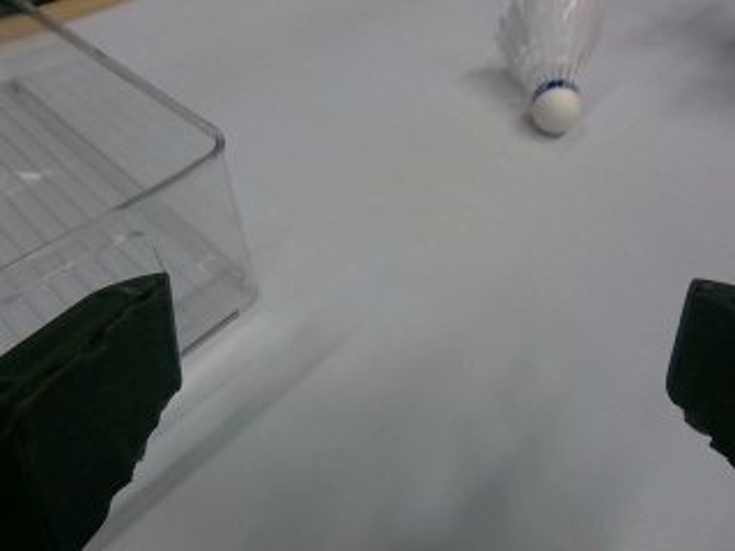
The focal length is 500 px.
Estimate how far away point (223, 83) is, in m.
0.318
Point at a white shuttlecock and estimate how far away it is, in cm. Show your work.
Position in the image: (547, 35)
Edge pixels: (498, 48), (579, 68)
Apparent span = √((579 − 498)² + (68 − 48)²) = 83 px
Real span ≈ 5.1 cm
Distance from the camera = focal length × real span ÷ apparent span = 500 × 5.1 ÷ 83 = 30.7 cm
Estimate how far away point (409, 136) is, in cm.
28.6
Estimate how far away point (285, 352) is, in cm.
19.6
